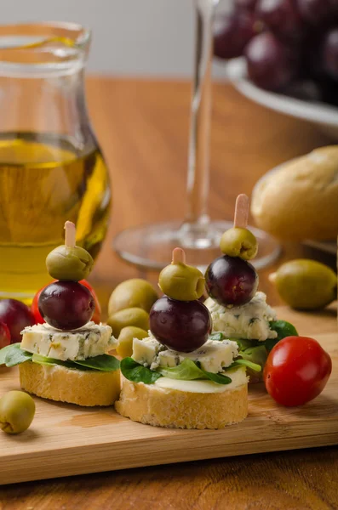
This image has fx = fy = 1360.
Please determine how far apart pixel (64, 184) and the crusty bread crust located at (181, 406) are.
1: 9.6 cm
2: 5.8 cm
3: 16.0 cm
Answer: 3
Roughly how far is the purple grape located at (180, 324) from the cherry tomato located at (296, 371) in the actual scene?
1: 13.3 cm
2: 5.1 cm
3: 8.2 cm
4: 3.2 cm
Answer: 2
Give me the range from the camera to the canape appetizer located at (243, 295).
1: 54.4 cm
2: 29.5 cm
3: 100.3 cm
Answer: 1
Looking at this photo, what's the depth of the purple grape located at (180, 324)?
1: 31.6 cm
2: 50.4 cm
Answer: 2
Work out which of pixel (64, 184) and the crusty bread crust located at (181, 406) is closer to the camera.
1: the crusty bread crust located at (181, 406)
2: pixel (64, 184)
Answer: 1
Estimate how far from the lens the cherry tomato located at (296, 371) is.
1: 52.0 cm
2: 36.9 cm
3: 73.3 cm
Answer: 1
is pixel (65, 59) behind pixel (318, 433) depth-wise
1: Yes
2: No
Answer: 1
